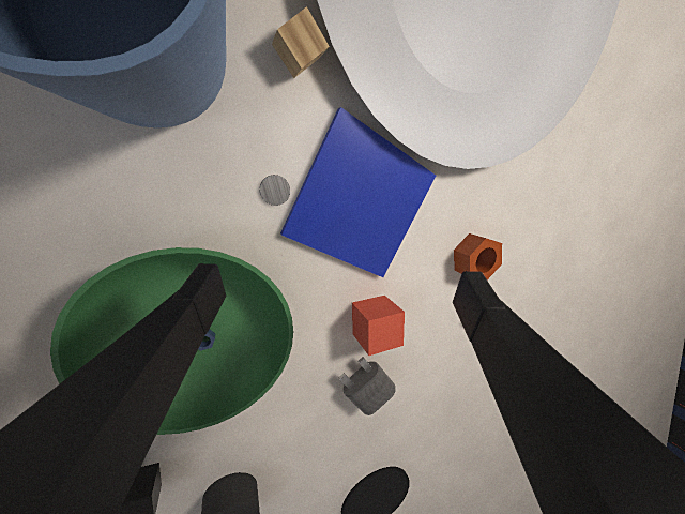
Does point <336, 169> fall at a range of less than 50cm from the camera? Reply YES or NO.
YES
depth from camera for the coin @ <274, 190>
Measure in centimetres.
19.0cm
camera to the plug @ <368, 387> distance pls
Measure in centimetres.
25.1cm
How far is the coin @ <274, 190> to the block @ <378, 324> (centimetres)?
12.6cm
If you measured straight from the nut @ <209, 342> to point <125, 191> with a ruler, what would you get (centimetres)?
11.0cm
